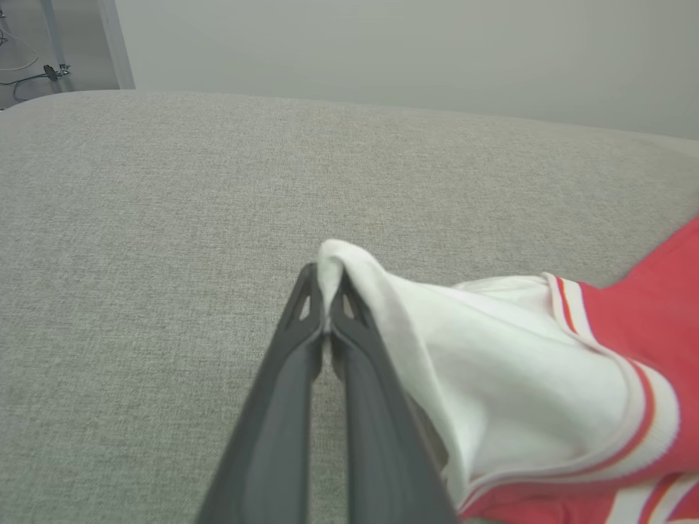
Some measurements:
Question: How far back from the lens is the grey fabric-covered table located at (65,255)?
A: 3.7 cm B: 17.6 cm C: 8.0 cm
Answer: B

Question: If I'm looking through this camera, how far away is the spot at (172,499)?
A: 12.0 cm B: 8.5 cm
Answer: A

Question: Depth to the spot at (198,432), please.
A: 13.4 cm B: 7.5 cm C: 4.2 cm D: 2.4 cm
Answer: A

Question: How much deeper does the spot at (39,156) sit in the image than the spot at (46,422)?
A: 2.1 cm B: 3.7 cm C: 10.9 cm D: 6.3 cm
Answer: C

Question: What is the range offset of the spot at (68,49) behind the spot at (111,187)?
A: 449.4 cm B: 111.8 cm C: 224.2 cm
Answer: B

